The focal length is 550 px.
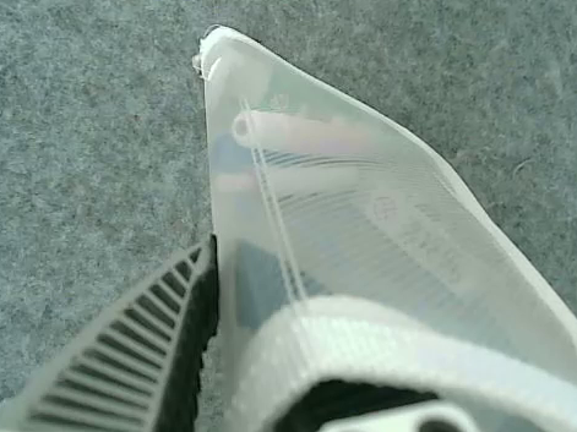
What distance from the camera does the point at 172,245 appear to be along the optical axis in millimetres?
250

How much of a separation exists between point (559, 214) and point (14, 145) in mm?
263

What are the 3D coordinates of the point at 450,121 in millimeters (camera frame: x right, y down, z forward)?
(79, -46, 271)

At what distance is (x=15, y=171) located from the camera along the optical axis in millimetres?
229

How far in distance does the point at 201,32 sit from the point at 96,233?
0.326ft

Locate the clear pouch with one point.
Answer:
(379,230)

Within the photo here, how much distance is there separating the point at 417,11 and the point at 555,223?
5.11 inches

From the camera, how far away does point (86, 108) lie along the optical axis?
0.764ft

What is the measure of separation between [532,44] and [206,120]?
0.166 meters

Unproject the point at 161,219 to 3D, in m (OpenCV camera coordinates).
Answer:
(-0.057, 0.002, 0.247)

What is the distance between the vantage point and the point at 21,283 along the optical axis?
0.774 ft

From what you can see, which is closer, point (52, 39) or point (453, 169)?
point (52, 39)

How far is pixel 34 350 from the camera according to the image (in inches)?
9.53

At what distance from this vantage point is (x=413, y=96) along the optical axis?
266 mm

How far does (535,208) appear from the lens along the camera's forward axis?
0.938 feet

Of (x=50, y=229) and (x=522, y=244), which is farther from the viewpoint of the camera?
(x=522, y=244)

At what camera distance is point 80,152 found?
0.235m
